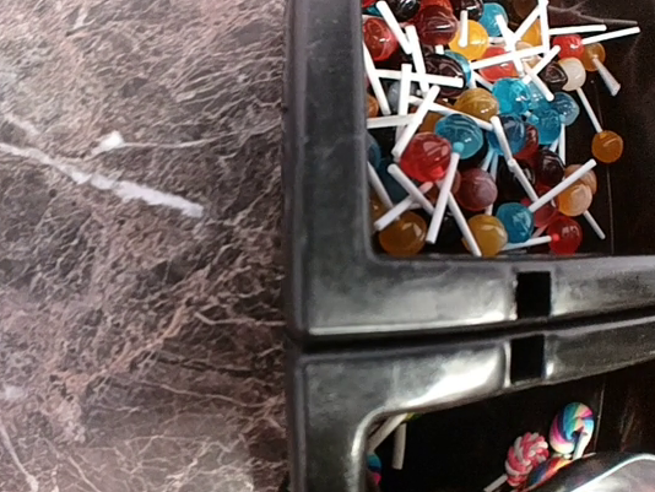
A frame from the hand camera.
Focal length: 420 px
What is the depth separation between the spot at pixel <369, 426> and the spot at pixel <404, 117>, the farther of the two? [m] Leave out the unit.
0.070

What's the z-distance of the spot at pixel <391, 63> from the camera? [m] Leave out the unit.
0.125

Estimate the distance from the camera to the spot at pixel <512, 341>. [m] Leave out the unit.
0.057

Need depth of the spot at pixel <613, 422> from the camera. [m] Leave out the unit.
0.148

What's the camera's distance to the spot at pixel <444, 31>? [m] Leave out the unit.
0.124

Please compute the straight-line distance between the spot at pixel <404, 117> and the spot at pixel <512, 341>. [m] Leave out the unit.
0.083

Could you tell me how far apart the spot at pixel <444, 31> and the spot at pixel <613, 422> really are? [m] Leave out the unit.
0.177

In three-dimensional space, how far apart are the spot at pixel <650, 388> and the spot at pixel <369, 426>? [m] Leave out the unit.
0.160

